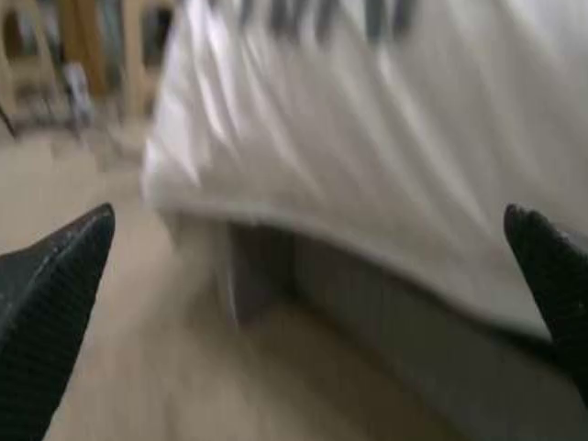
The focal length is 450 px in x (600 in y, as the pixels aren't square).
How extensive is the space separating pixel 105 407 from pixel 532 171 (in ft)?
1.83

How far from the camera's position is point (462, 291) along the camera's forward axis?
0.33m

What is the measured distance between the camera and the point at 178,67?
58.1cm

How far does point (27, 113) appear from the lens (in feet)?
5.62

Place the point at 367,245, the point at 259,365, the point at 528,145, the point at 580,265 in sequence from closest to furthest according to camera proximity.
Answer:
the point at 580,265 → the point at 528,145 → the point at 367,245 → the point at 259,365

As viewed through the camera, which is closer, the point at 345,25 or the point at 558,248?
the point at 558,248

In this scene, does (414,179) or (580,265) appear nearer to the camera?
(580,265)

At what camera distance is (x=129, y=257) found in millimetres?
916

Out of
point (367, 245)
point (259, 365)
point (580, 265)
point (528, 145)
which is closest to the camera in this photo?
point (580, 265)

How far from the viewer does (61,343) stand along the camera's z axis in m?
0.09

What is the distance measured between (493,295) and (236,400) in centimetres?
40.4

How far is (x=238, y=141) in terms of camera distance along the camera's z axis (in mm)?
500

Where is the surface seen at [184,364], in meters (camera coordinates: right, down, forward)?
(-0.163, 0.161, 0.668)

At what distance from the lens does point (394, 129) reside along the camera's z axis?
1.145ft

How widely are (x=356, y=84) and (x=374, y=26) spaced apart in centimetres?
3.7

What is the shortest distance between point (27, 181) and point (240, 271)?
844mm

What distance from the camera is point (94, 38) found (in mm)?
1701

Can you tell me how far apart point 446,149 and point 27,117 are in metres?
1.78

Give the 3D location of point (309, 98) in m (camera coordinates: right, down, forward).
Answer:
(0.014, -0.085, 0.415)

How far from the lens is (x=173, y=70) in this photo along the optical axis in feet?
1.94

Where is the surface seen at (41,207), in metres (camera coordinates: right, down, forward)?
(-0.626, -0.024, 1.083)

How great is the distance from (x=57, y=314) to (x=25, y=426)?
17 millimetres

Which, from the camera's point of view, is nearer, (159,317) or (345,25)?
(345,25)
